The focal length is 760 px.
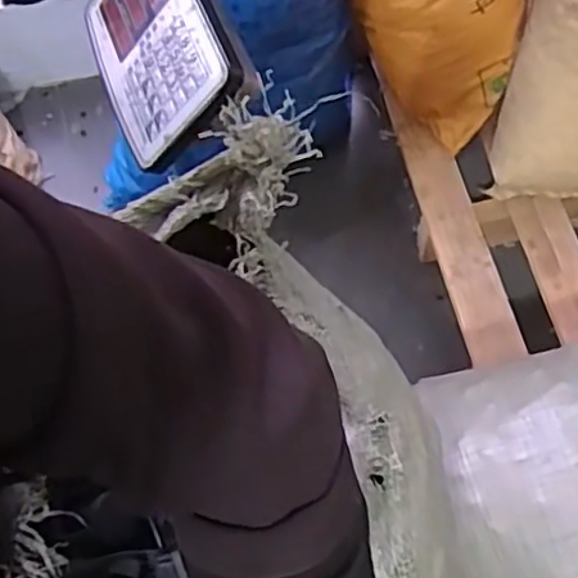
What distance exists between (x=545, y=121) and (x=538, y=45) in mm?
128

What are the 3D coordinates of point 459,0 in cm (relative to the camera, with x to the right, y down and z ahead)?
(26.3, -44.5, 115.2)

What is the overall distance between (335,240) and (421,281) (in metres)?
0.192

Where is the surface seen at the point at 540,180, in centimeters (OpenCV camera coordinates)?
(41.4, -17.9, 124.6)

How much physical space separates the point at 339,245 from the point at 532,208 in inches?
14.23

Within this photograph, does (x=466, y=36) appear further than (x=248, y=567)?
Yes

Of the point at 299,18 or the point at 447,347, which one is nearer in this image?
the point at 299,18

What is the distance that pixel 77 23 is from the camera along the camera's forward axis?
1471 millimetres

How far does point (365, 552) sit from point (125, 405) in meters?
0.142

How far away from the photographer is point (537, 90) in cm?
122.7

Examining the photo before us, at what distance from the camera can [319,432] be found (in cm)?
29.6

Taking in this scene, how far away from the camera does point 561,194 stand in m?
1.278

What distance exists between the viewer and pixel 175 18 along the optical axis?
0.747 meters

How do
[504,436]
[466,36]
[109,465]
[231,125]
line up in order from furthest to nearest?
[466,36] → [504,436] → [231,125] → [109,465]

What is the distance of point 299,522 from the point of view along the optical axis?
0.296 m

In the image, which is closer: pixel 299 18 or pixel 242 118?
pixel 242 118

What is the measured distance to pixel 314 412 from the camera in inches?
11.52

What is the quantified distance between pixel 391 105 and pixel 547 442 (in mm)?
813

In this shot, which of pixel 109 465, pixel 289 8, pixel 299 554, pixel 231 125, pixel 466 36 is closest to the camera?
pixel 109 465

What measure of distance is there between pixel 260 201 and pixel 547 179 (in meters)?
0.909

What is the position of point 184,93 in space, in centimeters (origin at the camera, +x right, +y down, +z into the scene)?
(-10.3, -19.3, 73.7)

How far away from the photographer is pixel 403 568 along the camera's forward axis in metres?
0.441

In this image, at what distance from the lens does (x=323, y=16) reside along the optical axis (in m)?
1.175
